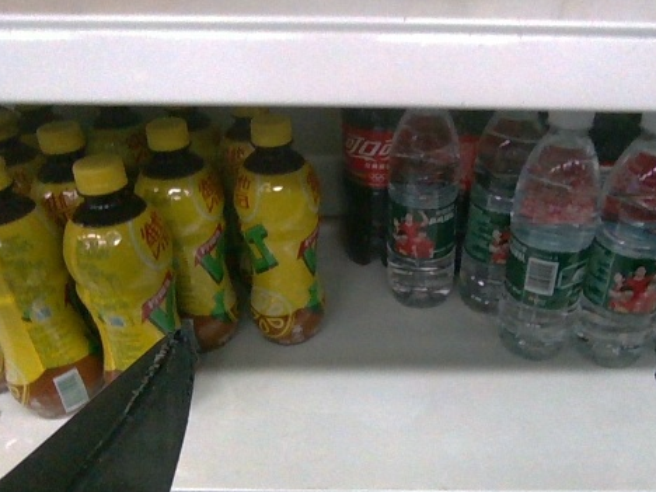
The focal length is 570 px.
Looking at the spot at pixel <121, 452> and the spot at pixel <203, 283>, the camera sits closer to the spot at pixel <121, 452>.
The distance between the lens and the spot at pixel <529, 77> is 21.1 centimeters.
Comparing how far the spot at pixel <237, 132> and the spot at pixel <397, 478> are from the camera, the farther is the spot at pixel <237, 132>.
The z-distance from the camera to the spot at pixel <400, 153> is 46.7 centimeters.
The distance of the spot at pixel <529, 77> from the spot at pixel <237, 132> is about 30.5 centimeters.
